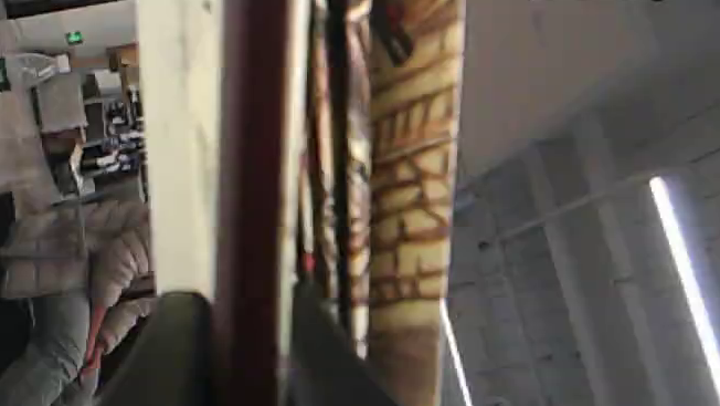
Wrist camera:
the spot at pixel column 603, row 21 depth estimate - 4.3 m.
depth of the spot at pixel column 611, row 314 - 4.4 m.
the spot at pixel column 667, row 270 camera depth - 4.2 m.
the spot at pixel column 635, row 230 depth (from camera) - 4.2 m.
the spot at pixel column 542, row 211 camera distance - 4.8 m.
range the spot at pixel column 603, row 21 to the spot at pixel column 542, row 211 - 0.9 m.
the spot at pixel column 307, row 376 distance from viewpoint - 0.1 m.
